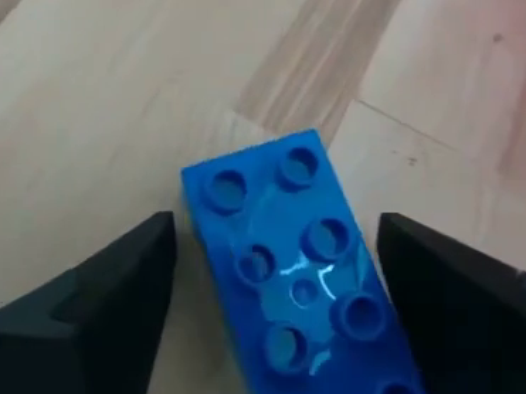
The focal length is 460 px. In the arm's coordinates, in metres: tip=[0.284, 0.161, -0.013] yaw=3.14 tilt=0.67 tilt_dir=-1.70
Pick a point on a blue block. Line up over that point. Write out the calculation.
Blue block: pixel (299, 262)
Going straight down, the gripper lands at: (276, 231)
Error right in the image ≈ 0.000 m
Error up in the image ≈ -0.009 m
Image right, in the arm's axes = (cos(yaw), sin(yaw)) = (cos(3.14), sin(3.14)) = (-1.000, 0.002)
Image up, in the arm's axes = (-sin(yaw), cos(yaw)) = (-0.002, -1.000)
Move = error right * image right + error up * image up = 0.000 * (-1.000, 0.002) + (-0.009) * (-0.002, -1.000) = (0.000, 0.009) m
Target = tip + move = (0.284, 0.161) + (0.000, 0.009) = (0.284, 0.170) m
Distance to move = sqrt(0.000^2 + 0.009^2) = 0.009 m
Lined up already (within 0.02 m)? 0.009 < 0.02, so yes
